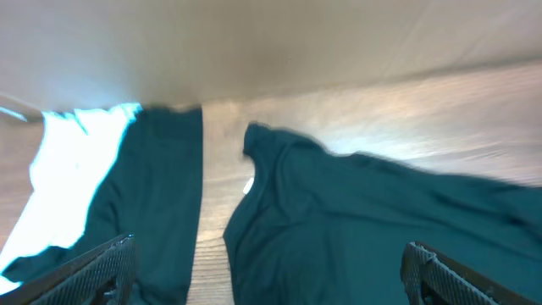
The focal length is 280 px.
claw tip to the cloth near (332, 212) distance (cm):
38.9
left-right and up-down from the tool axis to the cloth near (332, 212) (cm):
right by 10.2, down by 22.2
